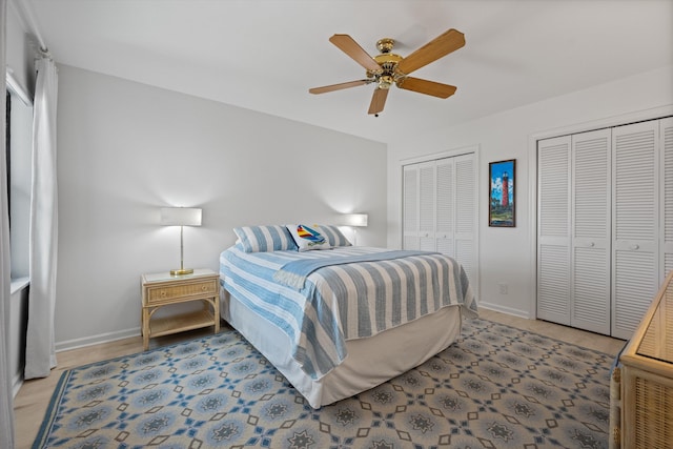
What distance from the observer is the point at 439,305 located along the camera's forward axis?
2.42 meters

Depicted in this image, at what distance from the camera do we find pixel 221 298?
10.6 feet

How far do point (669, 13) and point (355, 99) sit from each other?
7.91ft

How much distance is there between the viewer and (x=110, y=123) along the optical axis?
279 centimetres

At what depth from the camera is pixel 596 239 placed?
9.86 feet

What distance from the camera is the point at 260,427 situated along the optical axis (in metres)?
1.64

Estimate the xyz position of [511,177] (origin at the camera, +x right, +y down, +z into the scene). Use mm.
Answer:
(2183, -590, 3588)

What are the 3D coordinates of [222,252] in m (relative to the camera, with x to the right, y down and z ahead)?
(-1.31, 0.33, 3.31)

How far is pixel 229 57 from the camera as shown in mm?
2467

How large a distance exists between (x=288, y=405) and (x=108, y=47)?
10.0ft

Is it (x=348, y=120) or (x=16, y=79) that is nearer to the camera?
(x=16, y=79)

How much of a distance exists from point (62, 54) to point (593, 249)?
5345mm

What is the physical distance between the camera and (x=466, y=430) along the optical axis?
5.31 feet

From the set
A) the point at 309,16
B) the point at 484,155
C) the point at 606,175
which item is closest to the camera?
the point at 309,16

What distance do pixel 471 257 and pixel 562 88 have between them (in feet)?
7.12

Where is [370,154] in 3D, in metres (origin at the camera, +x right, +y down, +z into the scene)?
(0.60, -1.23, 5.02)

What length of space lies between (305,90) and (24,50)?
2.23m

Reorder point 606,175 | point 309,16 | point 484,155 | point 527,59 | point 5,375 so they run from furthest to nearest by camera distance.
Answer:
point 484,155 > point 606,175 > point 527,59 > point 309,16 > point 5,375

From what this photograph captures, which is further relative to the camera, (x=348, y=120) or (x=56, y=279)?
(x=348, y=120)

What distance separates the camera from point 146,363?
2.35 meters

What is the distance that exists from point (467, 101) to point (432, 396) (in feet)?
10.00

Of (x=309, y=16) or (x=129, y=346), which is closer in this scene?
(x=309, y=16)

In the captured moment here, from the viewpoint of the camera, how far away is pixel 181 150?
315 cm
